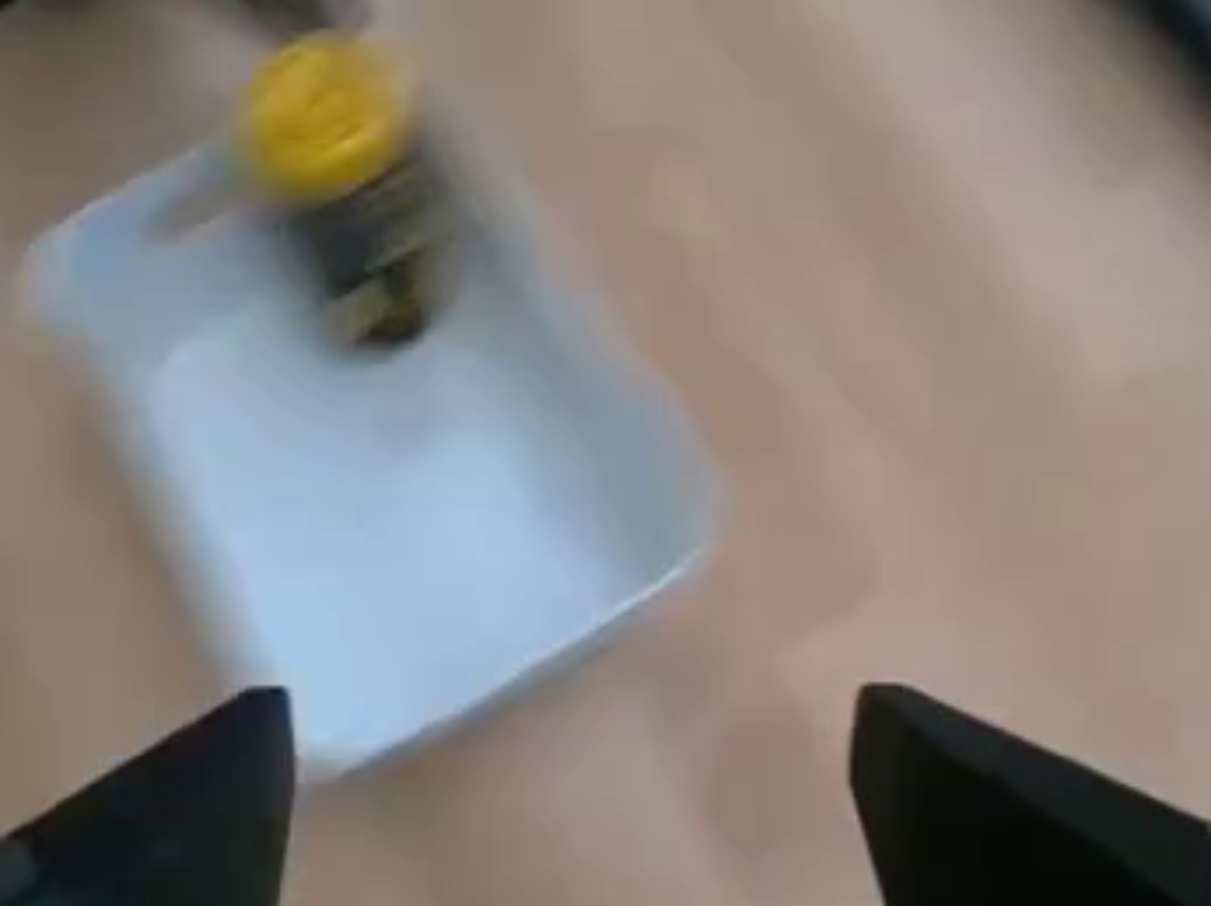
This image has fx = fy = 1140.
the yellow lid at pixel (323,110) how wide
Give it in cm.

About 4.6cm across.

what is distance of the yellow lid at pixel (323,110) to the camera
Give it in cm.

Depth: 31.8cm.

